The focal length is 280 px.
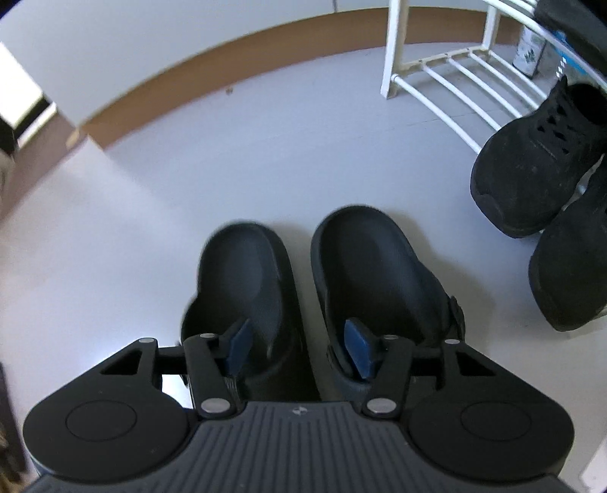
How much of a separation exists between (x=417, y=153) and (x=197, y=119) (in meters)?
0.30

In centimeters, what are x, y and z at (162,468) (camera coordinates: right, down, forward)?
(-2.5, 3.7, 3.5)

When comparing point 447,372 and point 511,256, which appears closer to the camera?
point 447,372

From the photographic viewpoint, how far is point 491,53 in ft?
0.91

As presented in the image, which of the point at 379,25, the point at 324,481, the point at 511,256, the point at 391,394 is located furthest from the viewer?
the point at 379,25

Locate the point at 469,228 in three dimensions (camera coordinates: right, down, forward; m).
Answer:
(0.161, -0.028, 0.240)

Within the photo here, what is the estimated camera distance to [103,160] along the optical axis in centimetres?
37.5

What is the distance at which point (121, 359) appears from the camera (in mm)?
68

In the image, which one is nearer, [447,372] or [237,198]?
[447,372]

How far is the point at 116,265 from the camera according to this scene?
0.973 feet

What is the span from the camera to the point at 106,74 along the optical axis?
239 millimetres

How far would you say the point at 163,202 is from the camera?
31.1 centimetres

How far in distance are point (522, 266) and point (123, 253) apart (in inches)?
17.62

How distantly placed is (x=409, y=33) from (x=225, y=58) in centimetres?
27.6

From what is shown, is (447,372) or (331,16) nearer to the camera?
(447,372)

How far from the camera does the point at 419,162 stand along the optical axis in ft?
0.89

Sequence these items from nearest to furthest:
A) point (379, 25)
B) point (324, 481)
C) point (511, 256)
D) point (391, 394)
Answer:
point (324, 481) < point (391, 394) < point (511, 256) < point (379, 25)

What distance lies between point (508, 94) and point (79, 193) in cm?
69.0

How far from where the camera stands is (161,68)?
27.0 centimetres

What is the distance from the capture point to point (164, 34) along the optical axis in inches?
8.97

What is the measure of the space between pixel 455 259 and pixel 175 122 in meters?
0.41

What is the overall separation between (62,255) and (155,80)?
30.5 centimetres

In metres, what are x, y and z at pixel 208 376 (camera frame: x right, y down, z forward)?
(-0.024, 0.030, 0.065)
